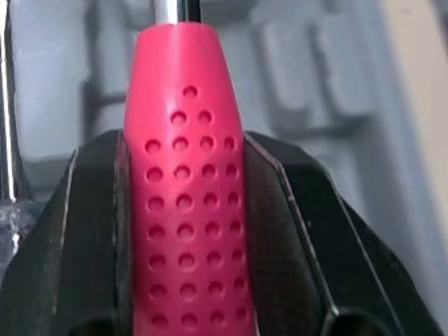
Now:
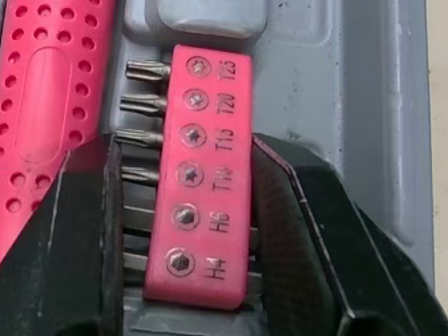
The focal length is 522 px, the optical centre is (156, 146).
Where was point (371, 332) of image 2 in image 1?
on the gripper
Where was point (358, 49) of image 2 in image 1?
hidden
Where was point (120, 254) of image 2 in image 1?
on the gripper
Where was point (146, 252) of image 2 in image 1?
out of view
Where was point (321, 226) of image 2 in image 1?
on the gripper
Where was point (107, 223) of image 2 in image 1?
on the gripper
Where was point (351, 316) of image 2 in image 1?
on the gripper
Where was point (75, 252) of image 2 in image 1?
on the gripper
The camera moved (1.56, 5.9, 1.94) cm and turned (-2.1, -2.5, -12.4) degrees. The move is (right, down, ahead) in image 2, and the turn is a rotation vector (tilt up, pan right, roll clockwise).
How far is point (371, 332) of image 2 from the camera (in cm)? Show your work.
Match in image 1: it moves with the camera, so can't triangulate
Depth ~ 5.8 cm
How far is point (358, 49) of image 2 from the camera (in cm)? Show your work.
Match in image 1: hidden, so can't triangulate
Depth ~ 11.2 cm
